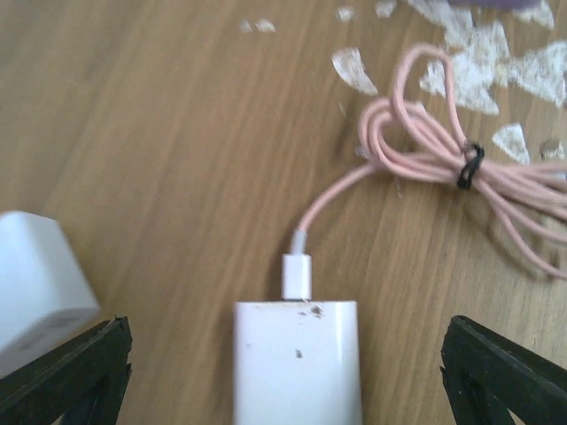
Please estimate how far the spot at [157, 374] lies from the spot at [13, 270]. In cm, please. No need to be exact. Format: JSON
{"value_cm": 7}

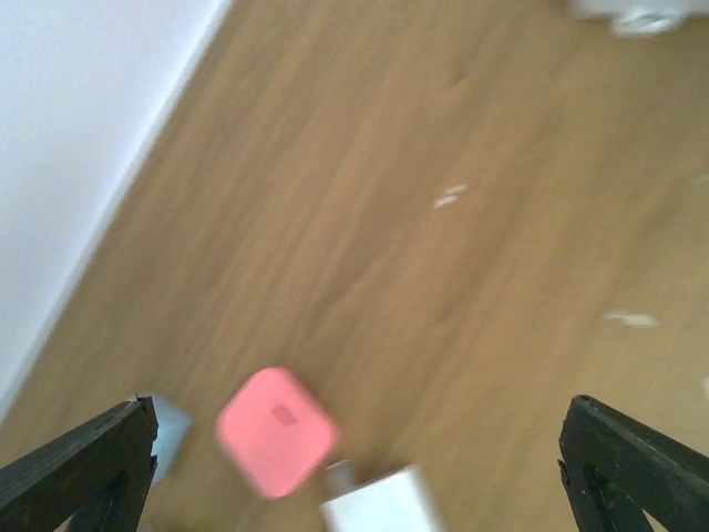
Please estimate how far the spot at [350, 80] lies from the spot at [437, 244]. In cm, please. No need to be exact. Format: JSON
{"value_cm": 15}

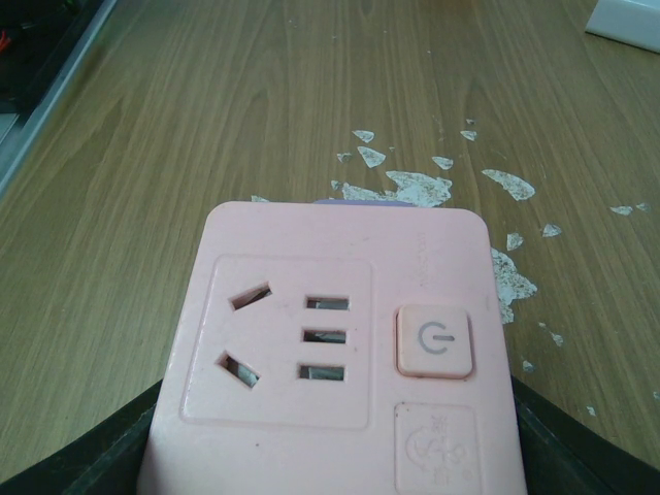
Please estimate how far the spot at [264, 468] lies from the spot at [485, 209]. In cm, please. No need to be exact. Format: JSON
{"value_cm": 17}

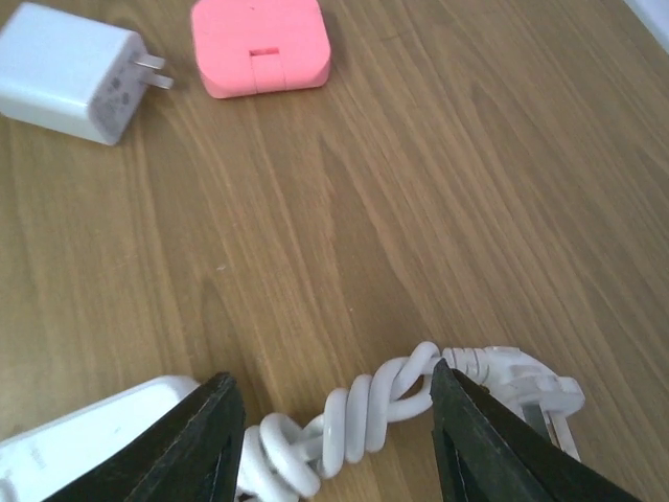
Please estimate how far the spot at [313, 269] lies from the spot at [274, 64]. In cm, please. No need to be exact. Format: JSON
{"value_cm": 10}

